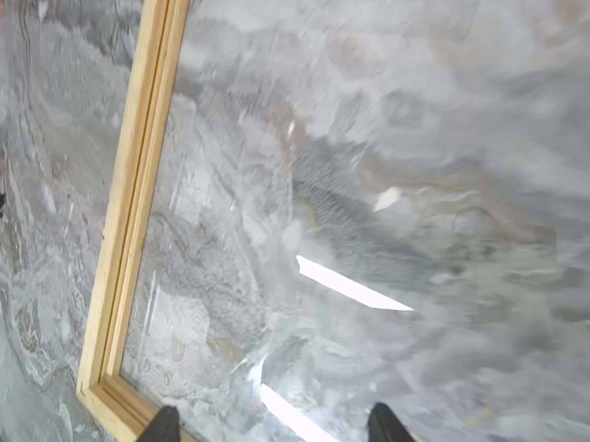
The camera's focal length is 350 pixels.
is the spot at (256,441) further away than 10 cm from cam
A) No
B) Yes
B) Yes
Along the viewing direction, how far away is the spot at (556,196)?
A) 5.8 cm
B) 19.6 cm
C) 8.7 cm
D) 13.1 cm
D) 13.1 cm
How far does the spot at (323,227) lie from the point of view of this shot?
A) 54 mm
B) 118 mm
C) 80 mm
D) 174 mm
D) 174 mm
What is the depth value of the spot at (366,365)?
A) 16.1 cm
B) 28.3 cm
A) 16.1 cm
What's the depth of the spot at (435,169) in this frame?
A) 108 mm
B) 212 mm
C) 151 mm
C) 151 mm
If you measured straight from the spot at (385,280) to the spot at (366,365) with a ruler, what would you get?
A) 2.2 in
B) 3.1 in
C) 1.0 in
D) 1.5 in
D) 1.5 in
